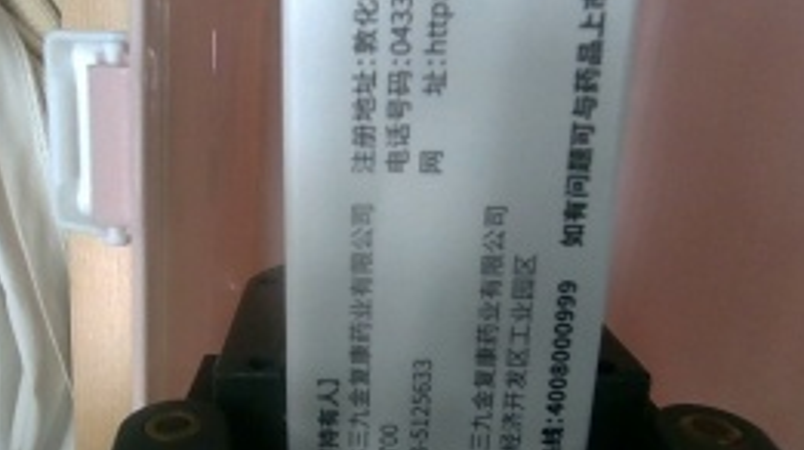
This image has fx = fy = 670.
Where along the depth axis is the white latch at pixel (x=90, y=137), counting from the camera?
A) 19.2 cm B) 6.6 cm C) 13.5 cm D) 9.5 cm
C) 13.5 cm
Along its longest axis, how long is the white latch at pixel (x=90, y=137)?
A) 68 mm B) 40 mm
B) 40 mm
